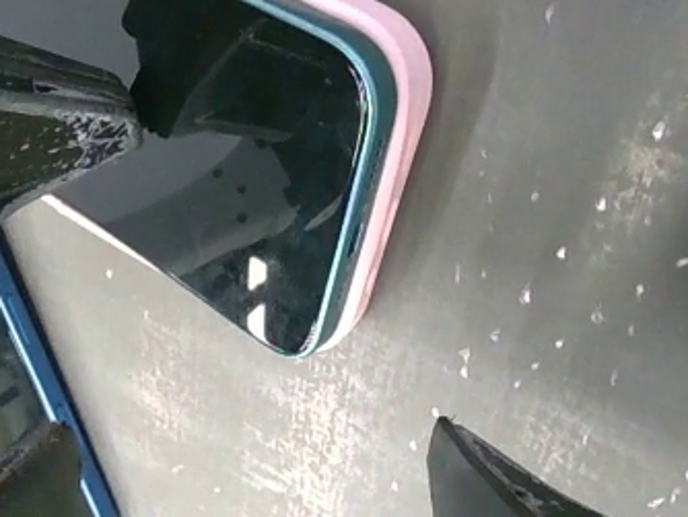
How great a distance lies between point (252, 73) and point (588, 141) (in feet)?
0.20

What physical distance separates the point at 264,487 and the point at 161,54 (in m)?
0.12

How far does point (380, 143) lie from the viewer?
0.465 ft

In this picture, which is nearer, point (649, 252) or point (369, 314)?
point (649, 252)

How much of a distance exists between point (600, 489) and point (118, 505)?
0.590 feet

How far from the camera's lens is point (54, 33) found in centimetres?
17.9

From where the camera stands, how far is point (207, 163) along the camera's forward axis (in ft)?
0.55

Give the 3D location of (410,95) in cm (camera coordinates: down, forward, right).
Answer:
(-2.7, 14.2, 1.1)

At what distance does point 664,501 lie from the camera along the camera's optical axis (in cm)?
15.8

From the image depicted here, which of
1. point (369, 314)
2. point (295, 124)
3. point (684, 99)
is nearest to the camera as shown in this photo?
point (684, 99)

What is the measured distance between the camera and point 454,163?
15.4 cm

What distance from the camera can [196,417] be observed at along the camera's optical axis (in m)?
0.23

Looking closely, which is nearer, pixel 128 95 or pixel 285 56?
pixel 285 56

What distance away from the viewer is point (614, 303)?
0.15 metres

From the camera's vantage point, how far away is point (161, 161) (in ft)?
0.57

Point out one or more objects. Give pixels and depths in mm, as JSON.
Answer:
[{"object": "pink case", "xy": [398, 139], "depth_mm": 144}]

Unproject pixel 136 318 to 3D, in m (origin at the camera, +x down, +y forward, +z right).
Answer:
(0.017, 0.226, -0.059)

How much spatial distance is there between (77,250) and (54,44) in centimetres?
6.7
